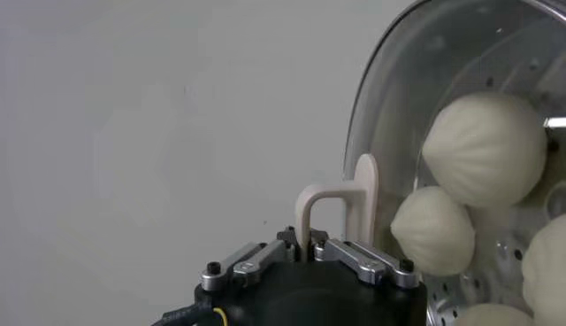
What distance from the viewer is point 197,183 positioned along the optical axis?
494 millimetres

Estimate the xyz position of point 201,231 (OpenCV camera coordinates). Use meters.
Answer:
(-0.147, 0.114, 0.504)

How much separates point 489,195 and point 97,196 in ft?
1.82

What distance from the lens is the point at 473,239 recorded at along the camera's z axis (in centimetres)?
22.2

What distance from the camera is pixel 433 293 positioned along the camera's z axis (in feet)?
0.92

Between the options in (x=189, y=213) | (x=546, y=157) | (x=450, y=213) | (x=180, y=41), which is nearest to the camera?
(x=546, y=157)

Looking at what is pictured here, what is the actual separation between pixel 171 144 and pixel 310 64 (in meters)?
0.27

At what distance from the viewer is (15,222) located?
0.50 m

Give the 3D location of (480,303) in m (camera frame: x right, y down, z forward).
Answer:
(0.151, 0.107, 0.223)

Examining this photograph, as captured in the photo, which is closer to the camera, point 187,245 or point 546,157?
point 546,157

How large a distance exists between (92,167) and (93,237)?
0.408 feet

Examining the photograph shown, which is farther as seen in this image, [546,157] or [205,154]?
[205,154]

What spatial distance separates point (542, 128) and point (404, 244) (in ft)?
0.43

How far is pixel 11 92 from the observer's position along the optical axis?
1.574 ft

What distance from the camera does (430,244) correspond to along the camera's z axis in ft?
0.77

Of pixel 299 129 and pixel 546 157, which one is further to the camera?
pixel 299 129

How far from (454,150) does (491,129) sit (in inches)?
0.91

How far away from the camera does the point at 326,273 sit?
0.16 metres

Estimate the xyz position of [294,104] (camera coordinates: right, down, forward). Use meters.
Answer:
(0.014, -0.102, 0.485)

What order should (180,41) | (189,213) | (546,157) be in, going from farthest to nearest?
1. (189,213)
2. (180,41)
3. (546,157)

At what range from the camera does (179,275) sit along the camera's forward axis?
0.51 m

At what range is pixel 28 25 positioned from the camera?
0.47m

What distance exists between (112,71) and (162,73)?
84 mm
